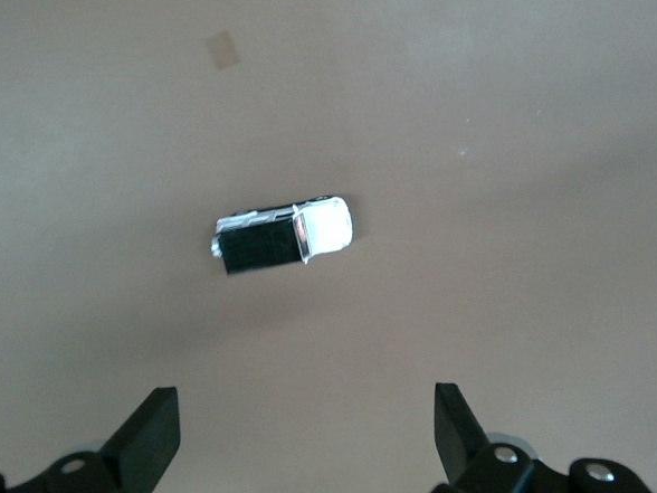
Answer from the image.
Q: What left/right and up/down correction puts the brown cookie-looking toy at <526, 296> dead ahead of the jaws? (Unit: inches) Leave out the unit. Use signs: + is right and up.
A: No brown cookie-looking toy in this image.
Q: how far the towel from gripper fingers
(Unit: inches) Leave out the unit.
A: Towel not found.
Q: Point to the toy.
A: <283, 237>
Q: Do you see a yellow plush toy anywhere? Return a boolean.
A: False
